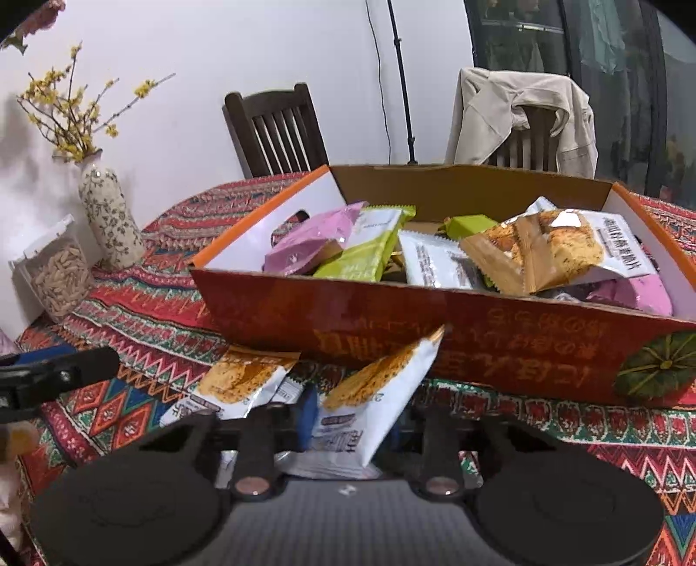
From the viewpoint of this shot, is the surface at (318, 383) under 30cm away? Write 1 for yes and 0 for no.
Answer:
1
Camera-to-surface at (434, 134) range?
Answer:
147.2cm.
Can you see whether the surface at (398, 488) or the surface at (347, 177) is farther from the camera?
Answer:
The surface at (347, 177).
How far apart are the surface at (510, 396) and the surface at (318, 383) in real space, point to point?
Answer:
11.2cm.
I want to know how far the surface at (510, 396) is from the camera.
Answer:
15.9cm.
